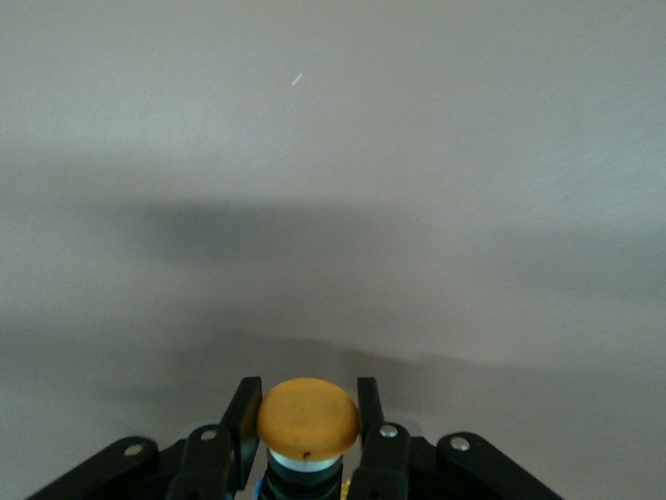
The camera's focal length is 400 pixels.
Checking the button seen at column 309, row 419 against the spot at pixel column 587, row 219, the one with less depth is the button seen at column 309, row 419.
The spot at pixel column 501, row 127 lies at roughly 17.6cm from the camera.
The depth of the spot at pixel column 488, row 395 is 19.0cm.
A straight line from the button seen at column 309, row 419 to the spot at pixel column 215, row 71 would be 16.1cm long.
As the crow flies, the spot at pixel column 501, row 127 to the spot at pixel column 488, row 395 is 12.3cm.
